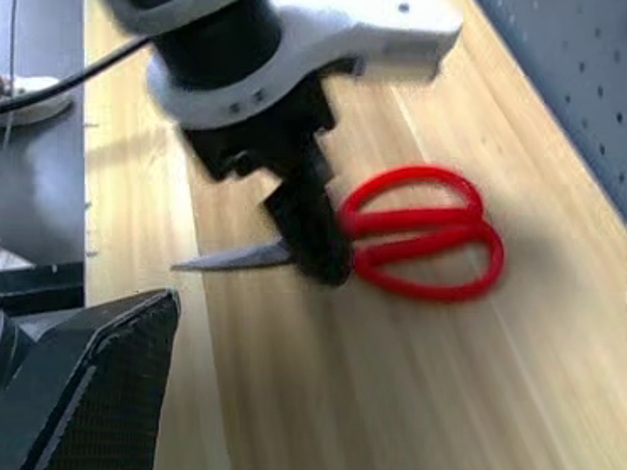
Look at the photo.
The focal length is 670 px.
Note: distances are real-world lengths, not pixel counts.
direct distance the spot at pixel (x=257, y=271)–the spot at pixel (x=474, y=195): 5.1 in
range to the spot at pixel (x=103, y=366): 2.9 in
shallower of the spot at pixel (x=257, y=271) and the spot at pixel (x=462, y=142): The spot at pixel (x=257, y=271)
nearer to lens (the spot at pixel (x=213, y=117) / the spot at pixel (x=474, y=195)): The spot at pixel (x=213, y=117)
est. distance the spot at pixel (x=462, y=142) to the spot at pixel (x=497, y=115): 1.6 in
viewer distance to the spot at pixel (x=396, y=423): 10.8 in
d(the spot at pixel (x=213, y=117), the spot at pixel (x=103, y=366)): 6.5 in
